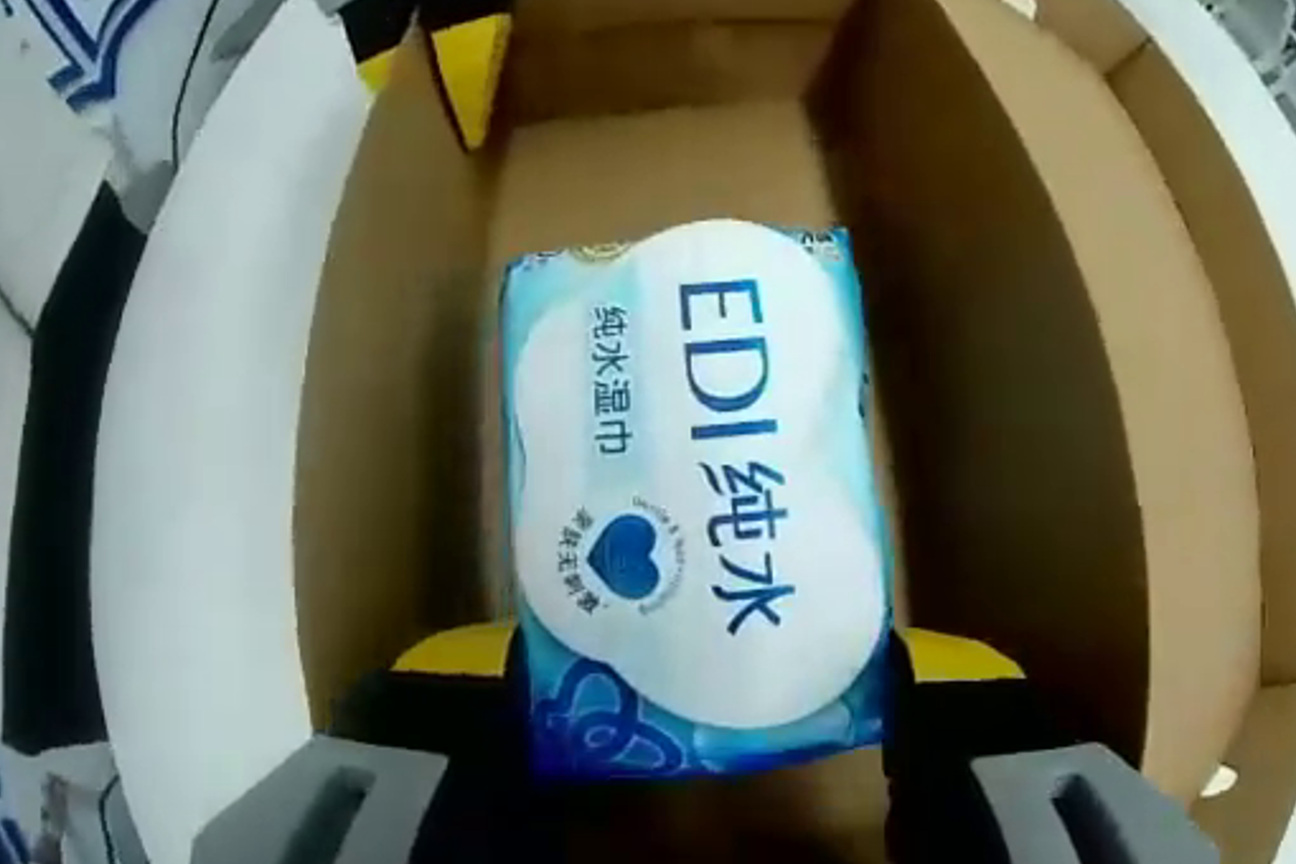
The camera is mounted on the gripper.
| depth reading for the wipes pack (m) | 0.099 |
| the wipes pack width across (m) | 0.073 |
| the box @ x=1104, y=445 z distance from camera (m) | 0.083 |
